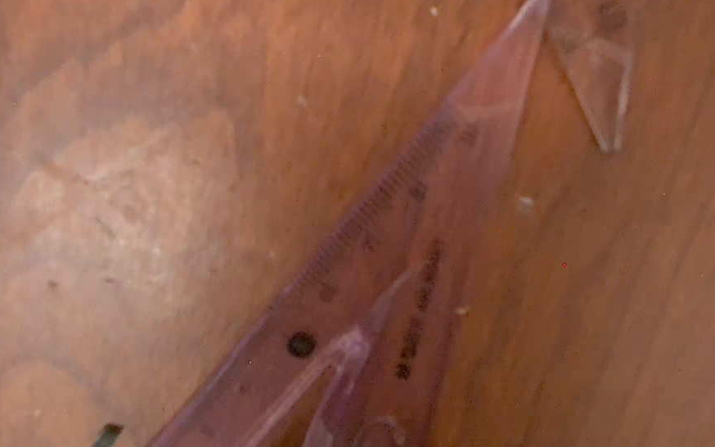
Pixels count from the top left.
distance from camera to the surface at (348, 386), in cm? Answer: 9.2cm.
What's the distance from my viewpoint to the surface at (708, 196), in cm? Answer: 8.2cm.
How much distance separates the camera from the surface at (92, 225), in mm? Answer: 82mm.
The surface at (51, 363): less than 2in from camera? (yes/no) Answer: No.
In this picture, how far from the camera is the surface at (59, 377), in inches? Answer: 3.6in.
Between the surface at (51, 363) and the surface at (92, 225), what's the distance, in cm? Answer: 2.4cm.
